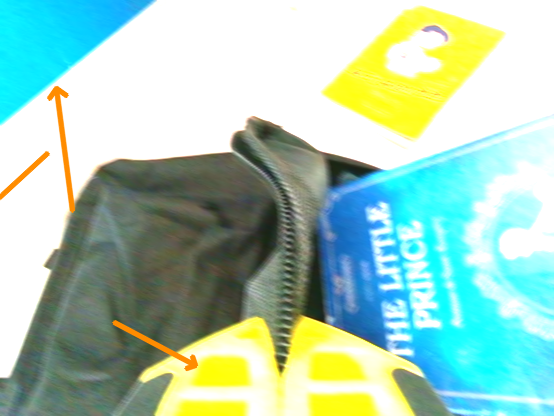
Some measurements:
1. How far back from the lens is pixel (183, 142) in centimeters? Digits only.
48
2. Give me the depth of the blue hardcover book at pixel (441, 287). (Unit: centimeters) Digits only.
19
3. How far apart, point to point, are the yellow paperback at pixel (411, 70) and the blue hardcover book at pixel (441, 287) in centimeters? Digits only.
34
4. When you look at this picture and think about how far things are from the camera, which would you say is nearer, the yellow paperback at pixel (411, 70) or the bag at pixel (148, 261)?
bag
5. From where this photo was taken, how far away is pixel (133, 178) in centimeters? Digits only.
34
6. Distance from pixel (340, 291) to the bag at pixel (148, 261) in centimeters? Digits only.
17
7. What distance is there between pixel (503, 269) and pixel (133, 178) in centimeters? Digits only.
31
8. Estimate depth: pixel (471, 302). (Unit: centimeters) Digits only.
18
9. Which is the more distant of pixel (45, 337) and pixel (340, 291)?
pixel (45, 337)
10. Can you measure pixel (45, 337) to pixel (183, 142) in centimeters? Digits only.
28
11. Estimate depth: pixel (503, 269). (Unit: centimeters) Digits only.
17
